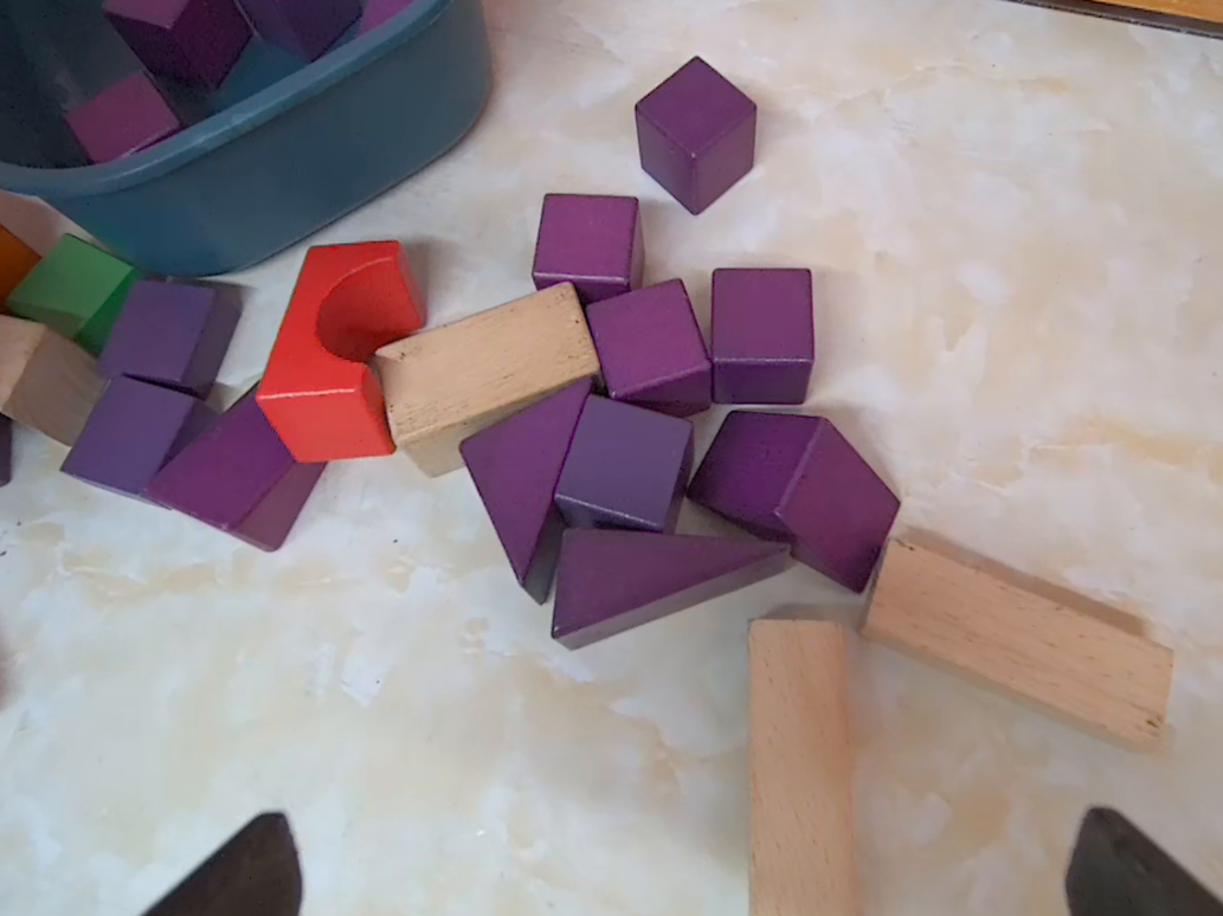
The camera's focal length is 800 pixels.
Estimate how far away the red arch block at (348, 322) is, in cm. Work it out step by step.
Real span ≈ 6.4 cm
Opposite edges: (316, 461), (367, 243)
Apparent span = √((367 − 316)² + (461 − 243)²) = 224 px
Distance = focal length × real span / apparent span = 800 × 6.4 / 224 = 22.9 cm
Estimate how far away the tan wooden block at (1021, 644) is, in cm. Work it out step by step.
Real span ≈ 2.9 cm
Opposite edges: (1002, 692), (1047, 585)
Apparent span = √((1047 − 1002)² + (692 − 585)²) = 116 px
Distance = focal length × real span / apparent span = 800 × 2.9 / 116 = 20.0 cm
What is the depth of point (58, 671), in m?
0.223
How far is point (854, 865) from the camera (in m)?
0.188
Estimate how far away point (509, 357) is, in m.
0.225
